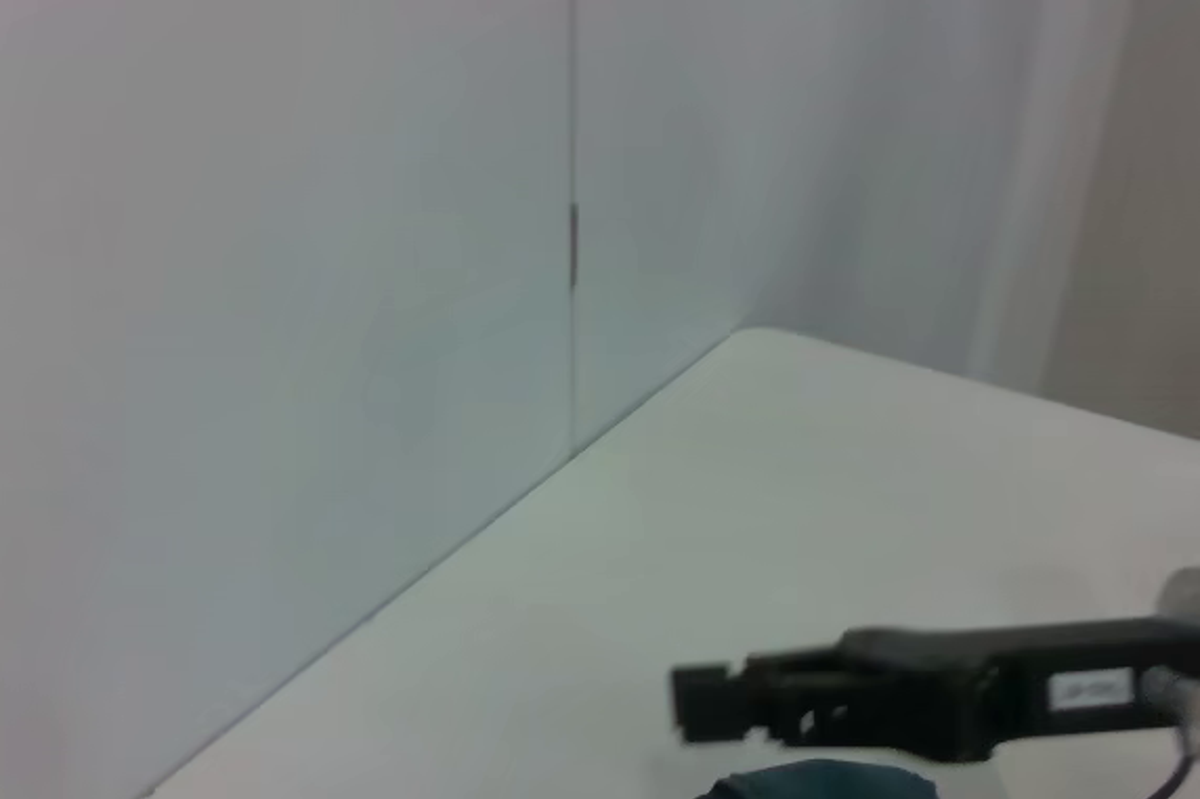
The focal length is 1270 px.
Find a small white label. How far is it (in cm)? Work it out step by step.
Pixel: (1091, 688)
Edge pixels: (1047, 693), (1130, 685)
Apparent size = √((1130 - 1047)² + (693 - 685)²) = 83 px
True size ≈ 2.4 cm
Depth = focal length × true size / apparent size = 1270 × 2.4 / 83 = 36.7 cm
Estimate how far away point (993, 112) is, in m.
1.086
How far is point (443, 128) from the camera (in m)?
0.512
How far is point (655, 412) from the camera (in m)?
0.748
